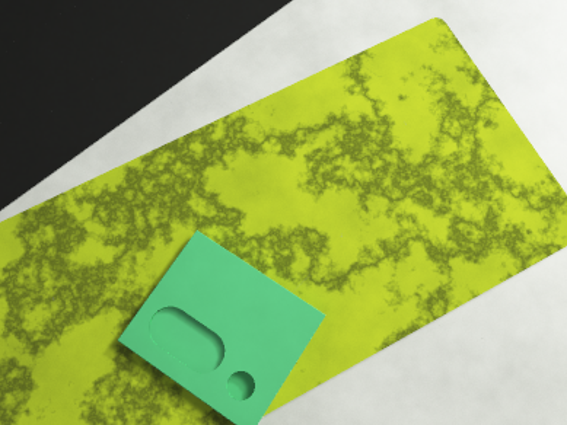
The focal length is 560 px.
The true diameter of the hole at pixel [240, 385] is 0.021 metres.
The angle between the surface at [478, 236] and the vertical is 90°.
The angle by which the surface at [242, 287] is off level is 0°.
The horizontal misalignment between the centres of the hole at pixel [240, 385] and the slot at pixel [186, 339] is 0.053 metres.
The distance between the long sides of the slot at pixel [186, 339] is 0.032 metres.
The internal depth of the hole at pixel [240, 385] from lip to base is 0.008 metres.
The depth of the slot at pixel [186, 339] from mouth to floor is 0.005 metres.
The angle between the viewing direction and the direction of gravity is 15°.
